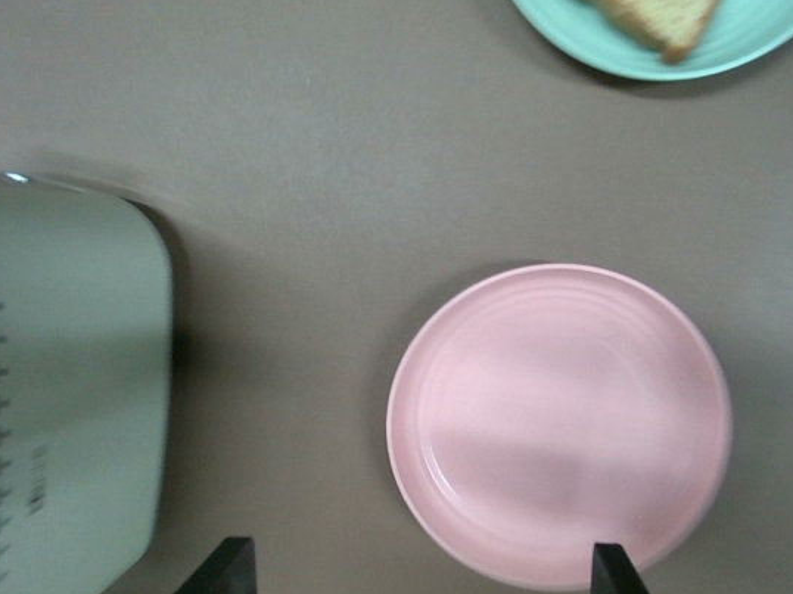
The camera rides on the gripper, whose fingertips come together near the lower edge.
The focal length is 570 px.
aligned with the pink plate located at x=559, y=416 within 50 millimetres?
nope
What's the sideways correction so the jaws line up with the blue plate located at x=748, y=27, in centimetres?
Something like 16.4 centimetres to the right.
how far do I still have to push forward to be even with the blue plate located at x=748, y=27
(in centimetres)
I'd say 15.9 centimetres.
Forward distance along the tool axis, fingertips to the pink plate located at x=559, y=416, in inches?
Roughly 7.7 inches.
